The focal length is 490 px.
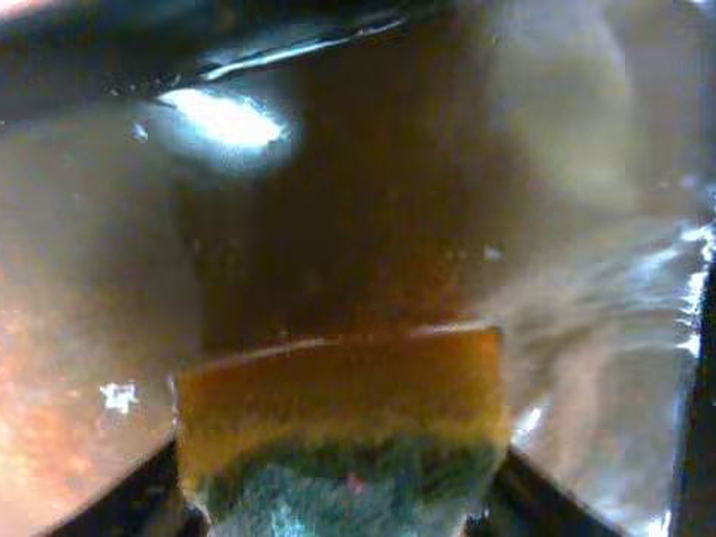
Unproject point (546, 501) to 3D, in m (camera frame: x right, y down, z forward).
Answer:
(0.024, 0.030, 0.063)

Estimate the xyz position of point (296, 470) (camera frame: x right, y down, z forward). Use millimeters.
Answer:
(-9, 29, 69)

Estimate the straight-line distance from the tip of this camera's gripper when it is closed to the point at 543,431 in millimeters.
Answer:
43

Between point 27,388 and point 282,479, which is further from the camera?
point 27,388

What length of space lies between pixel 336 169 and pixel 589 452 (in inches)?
3.20

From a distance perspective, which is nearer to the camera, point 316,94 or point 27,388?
point 316,94

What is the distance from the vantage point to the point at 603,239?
0.080 metres

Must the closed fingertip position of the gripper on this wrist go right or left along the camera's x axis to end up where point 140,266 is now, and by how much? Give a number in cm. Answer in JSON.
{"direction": "left", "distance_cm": 3.1}

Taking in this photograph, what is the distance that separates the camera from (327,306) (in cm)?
8.1

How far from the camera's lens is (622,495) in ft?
0.362

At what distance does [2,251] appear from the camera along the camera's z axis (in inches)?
3.02

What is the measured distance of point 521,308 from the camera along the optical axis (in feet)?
0.277

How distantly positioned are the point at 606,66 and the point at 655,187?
0.82 inches

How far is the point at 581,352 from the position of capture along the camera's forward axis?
3.58 inches

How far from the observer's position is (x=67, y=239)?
76mm

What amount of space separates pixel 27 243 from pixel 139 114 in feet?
0.099

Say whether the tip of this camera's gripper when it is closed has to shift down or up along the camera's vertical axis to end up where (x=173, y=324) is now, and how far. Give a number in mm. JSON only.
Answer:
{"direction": "up", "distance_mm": 25}

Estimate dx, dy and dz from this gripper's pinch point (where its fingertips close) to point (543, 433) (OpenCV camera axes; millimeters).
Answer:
(43, -1, 6)

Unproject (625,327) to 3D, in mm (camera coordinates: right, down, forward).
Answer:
(48, 10, 88)

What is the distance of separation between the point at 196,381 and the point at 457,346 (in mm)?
42

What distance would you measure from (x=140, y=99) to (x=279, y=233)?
28 millimetres

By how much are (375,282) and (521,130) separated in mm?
32

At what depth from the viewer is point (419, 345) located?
0.250ft

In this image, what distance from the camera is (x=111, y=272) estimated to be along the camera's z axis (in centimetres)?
7.8
